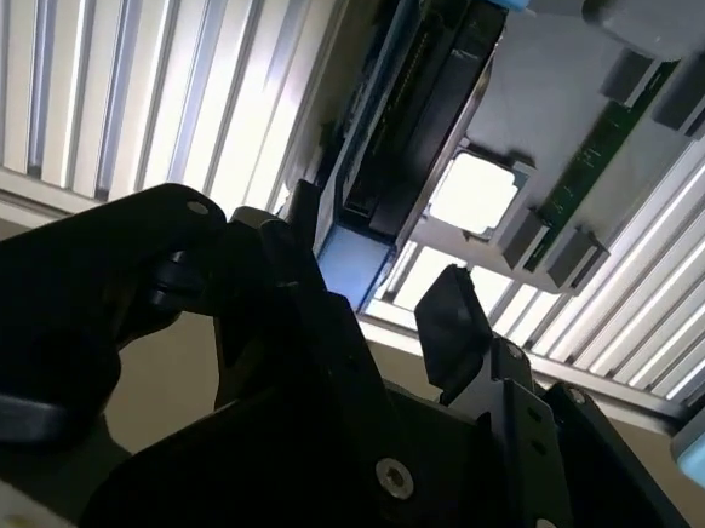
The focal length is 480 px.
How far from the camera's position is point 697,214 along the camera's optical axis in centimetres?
30.3

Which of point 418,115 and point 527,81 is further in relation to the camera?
point 527,81

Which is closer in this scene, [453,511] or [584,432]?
[453,511]

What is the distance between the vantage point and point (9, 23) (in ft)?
0.82

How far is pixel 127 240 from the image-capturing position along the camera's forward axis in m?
0.09

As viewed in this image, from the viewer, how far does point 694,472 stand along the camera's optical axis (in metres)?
0.38

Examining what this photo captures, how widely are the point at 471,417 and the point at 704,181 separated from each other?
28.1 cm

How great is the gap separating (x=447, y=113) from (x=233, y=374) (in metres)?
0.08

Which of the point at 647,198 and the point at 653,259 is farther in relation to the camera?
the point at 653,259

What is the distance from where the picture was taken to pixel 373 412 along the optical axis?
0.244 ft

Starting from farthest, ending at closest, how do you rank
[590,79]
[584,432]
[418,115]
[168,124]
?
[168,124] > [590,79] > [418,115] > [584,432]

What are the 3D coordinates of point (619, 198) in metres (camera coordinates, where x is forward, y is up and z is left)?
(0.290, 0.041, -0.164)

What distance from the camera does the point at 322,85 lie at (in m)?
0.26

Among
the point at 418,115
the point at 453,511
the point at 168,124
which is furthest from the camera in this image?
the point at 168,124

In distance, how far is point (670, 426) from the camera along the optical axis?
0.40 metres

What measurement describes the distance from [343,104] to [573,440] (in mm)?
210

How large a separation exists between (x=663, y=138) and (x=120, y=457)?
0.31 metres

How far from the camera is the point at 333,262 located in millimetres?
143

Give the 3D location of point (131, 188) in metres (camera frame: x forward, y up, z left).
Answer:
(0.299, 0.047, 0.137)

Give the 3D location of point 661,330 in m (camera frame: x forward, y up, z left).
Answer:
(0.353, -0.049, -0.232)

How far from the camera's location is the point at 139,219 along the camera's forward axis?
3.66 inches

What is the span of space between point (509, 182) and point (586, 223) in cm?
6.7

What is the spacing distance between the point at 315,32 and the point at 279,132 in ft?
0.19
